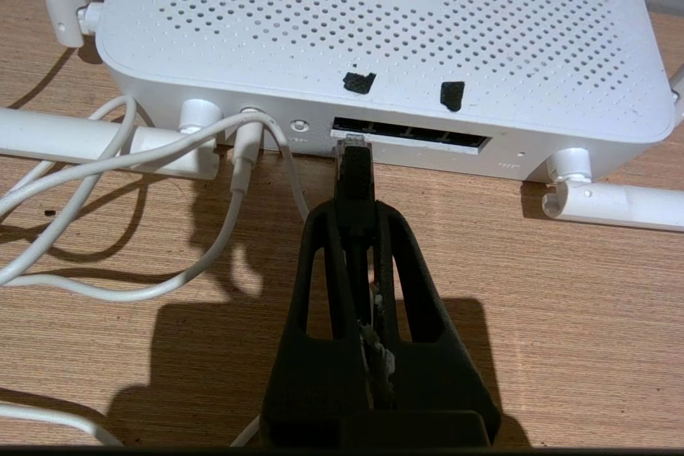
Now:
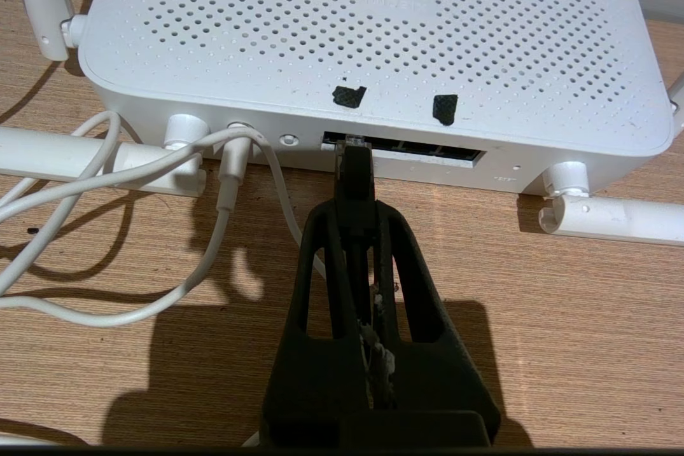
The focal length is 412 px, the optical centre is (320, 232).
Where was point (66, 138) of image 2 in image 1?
[84, 122]
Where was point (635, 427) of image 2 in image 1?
[633, 405]
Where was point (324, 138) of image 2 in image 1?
[334, 124]
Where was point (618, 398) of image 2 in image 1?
[617, 378]
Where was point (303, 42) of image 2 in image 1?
[314, 29]
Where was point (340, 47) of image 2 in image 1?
[350, 35]
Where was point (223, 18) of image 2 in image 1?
[236, 5]
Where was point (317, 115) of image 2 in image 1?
[328, 101]
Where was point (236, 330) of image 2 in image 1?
[248, 310]
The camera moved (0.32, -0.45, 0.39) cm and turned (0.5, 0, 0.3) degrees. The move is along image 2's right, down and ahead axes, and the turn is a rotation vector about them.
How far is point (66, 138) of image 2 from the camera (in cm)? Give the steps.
In image 1: (84, 122)
Lens distortion: small
With the camera's turn undone = (84, 122) rotated by (-0.5, 0, -0.3) degrees = (84, 127)
Shift in x = 84 - 66 = 18 px
Pixels from centre = 84 - 320 = -236 px
Depth = (focal length · move right - pixels from centre · move ahead) / shift = (412 · 0.32 - (-236) · 0.39) / 18 = (131.84 - (-92.04)) / 18 = 223.88 / 18 = 12.4 cm
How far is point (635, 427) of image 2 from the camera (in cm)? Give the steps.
In image 1: (633, 405)
Lens distortion: small
With the camera's turn undone = (633, 405) rotated by (-0.5, 0, -0.3) degrees = (635, 408)
Shift in y = 408 - 427 = -19 px
Pixels from centre = 408 - 232 = 176 px
Depth = (focal length · move down - pixels from centre · move ahead) / shift = (412 · (-0.45) - 176 · 0.39) / (-19) = (-185.4 - 68.64) / (-19) = -254.04 / (-19) = 13.4 cm
